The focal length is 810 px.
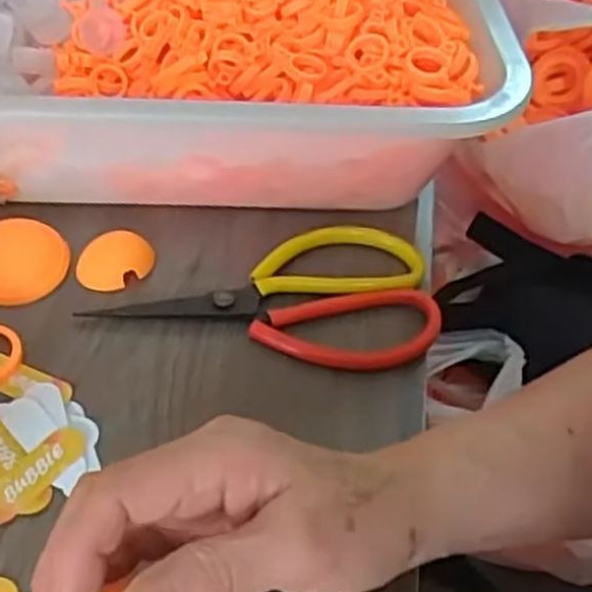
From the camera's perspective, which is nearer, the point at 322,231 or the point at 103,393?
the point at 103,393

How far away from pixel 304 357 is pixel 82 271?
0.122 meters

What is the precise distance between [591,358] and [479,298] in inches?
12.46

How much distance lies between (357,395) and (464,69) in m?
0.182

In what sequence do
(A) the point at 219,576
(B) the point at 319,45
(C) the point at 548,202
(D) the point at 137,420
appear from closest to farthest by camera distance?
(A) the point at 219,576, (D) the point at 137,420, (B) the point at 319,45, (C) the point at 548,202

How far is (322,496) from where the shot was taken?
245mm

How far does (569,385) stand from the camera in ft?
1.081

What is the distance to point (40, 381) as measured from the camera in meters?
0.365

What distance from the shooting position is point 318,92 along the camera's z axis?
44.5 cm

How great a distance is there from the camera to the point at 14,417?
0.351 m

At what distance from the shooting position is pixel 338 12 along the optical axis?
0.457 meters

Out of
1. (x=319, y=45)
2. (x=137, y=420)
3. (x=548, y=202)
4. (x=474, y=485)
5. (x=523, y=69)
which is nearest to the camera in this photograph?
(x=474, y=485)

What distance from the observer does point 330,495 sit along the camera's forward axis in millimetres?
246

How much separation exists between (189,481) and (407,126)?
21.4 cm

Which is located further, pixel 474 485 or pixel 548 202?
pixel 548 202

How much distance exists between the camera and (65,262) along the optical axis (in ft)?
1.357

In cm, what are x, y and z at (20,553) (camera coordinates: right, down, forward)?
(-10.8, 10.1, 31.2)

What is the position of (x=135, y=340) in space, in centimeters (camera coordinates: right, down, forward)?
(-7.8, 2.2, 38.7)

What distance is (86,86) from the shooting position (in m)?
0.477

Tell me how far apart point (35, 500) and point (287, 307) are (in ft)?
0.499

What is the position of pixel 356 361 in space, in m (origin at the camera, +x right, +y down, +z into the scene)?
(0.028, 0.031, 0.385)

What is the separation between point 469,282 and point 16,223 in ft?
1.243

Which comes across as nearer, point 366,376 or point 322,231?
point 366,376
